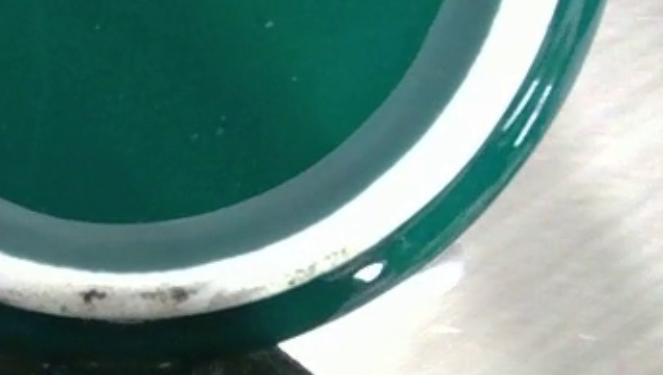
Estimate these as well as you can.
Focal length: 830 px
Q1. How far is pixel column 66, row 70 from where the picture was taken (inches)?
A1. Around 3.6 in.

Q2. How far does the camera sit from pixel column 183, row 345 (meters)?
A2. Its depth is about 0.095 m.

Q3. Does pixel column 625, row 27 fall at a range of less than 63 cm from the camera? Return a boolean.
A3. true

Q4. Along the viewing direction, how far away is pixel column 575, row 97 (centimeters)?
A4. It's about 38.1 cm away.

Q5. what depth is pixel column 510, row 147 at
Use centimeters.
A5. Close to 10.0 cm.

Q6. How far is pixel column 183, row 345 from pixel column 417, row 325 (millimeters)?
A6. ~279 mm

